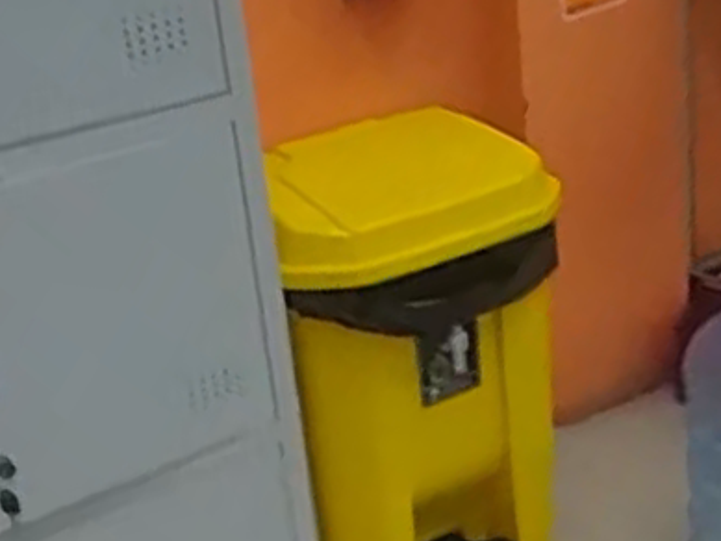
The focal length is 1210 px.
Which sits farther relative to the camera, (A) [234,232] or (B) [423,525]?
(B) [423,525]

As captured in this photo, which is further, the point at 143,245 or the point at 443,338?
the point at 443,338

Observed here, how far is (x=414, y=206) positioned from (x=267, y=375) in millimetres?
265

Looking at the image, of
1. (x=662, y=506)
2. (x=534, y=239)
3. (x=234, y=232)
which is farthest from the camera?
(x=662, y=506)

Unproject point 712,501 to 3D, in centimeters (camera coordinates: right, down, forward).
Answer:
(41.0, 26.8, 144.8)

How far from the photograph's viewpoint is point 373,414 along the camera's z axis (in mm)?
1463

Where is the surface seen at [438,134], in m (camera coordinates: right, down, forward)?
(0.091, -0.160, 1.418)

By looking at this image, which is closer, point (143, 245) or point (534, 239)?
point (143, 245)

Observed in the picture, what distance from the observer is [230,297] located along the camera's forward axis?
1.21 metres

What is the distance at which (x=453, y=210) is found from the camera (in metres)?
1.33

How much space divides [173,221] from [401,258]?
0.26 metres

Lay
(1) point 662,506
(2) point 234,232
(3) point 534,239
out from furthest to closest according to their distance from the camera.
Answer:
(1) point 662,506 → (3) point 534,239 → (2) point 234,232

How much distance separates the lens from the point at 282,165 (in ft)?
4.70

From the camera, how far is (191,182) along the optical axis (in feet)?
3.80

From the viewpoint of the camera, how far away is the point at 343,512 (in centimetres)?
149.5

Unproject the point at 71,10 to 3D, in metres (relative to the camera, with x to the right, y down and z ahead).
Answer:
(-0.281, -0.253, 1.149)

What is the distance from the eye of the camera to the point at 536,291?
1.43 meters

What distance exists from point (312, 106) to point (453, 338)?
47.5 cm

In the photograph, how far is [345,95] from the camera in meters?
1.65

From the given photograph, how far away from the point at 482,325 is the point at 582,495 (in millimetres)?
399

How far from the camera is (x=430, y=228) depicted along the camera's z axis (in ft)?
4.36

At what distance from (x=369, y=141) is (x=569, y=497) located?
23.08 inches

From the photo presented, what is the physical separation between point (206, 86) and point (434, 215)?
34.1 cm
